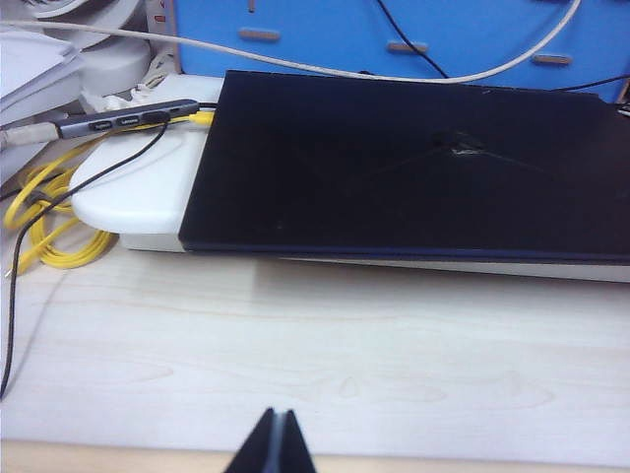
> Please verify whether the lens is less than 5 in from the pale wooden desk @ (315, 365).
No.
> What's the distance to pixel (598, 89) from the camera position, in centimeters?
46.8 cm.
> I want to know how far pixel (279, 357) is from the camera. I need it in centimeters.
25.5 cm.
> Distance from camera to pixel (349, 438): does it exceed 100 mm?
Yes.
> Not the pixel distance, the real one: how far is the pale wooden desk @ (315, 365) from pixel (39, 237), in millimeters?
204 mm.
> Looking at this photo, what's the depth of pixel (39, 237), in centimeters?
30.0 cm.
